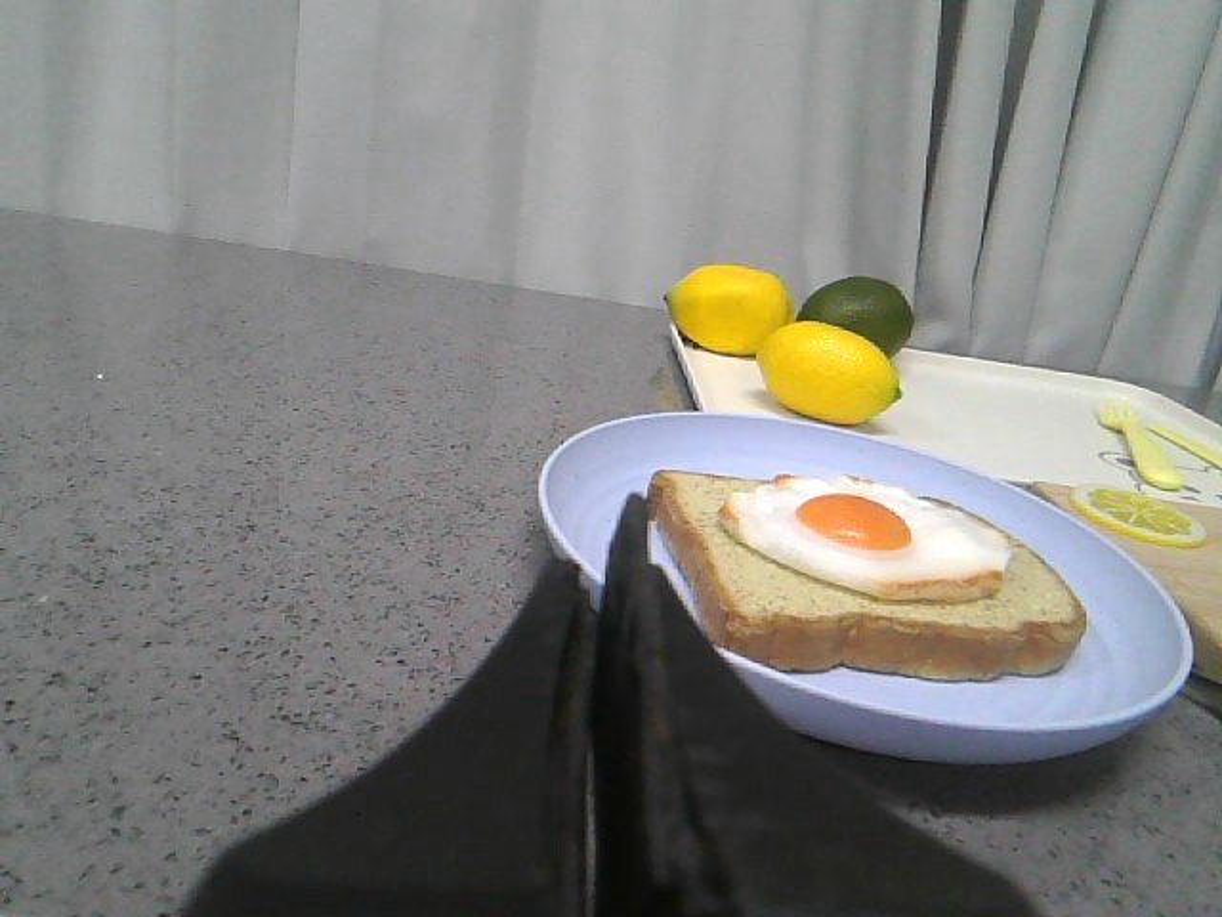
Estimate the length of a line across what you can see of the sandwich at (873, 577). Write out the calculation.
Actual size ≈ 14.2 cm
Edge pixels: (678, 566), (1071, 589)
Apparent size = √((1071 − 678)² + (589 − 566)²) = 394 px
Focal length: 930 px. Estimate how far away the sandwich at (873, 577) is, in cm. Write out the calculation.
Depth = focal length × actual size ÷ apparent size = 930 × 14.2 ÷ 394 = 33.5 cm
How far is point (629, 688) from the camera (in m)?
0.095
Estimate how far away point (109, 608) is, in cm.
27.8
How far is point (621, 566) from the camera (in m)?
0.118
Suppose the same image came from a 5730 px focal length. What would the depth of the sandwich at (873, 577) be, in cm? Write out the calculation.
Depth = focal length × actual size ÷ apparent size = 5730 × 14.2 ÷ 394 = 206.5 cm
